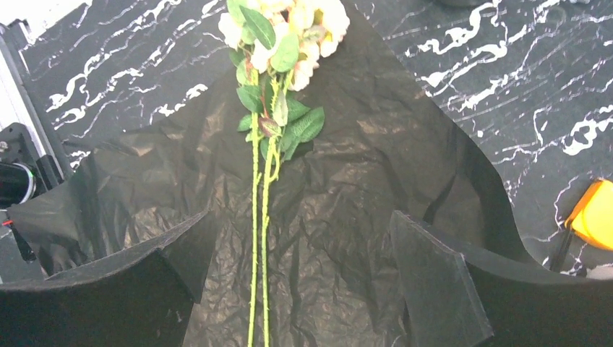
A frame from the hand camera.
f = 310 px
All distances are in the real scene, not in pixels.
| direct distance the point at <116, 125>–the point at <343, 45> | 32.5 cm |
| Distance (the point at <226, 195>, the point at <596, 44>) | 44.5 cm |
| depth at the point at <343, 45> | 38.7 cm |
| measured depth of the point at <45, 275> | 40.5 cm |
